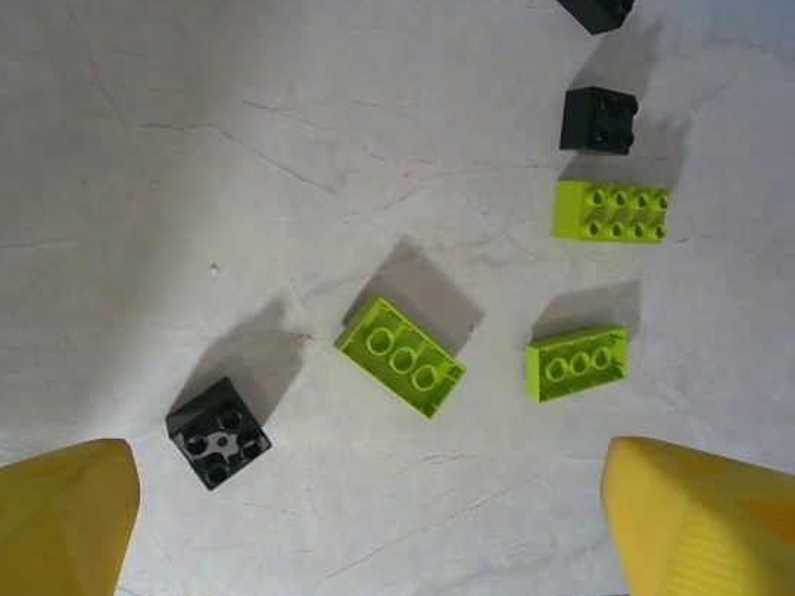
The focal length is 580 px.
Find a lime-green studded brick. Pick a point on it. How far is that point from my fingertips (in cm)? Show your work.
Where the fingertips would meet: at (368, 470), depth ≈ 9.3 cm
Lime-green studded brick: at (380, 339), depth ≈ 27.3 cm
Forward = object depth − fingertip depth = 27.3 − 9.3 = 18.0 cm
Right of the fingertips ≈ 0.7 cm
Down from the fingertips ≈ 0.6 cm
Distance = √(forward² + right² + down²) = √(18.0² + 0.7² + 0.6²) = 18.0 cm
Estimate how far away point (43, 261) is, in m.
0.220
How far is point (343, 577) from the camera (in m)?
0.291
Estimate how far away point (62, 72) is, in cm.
21.5
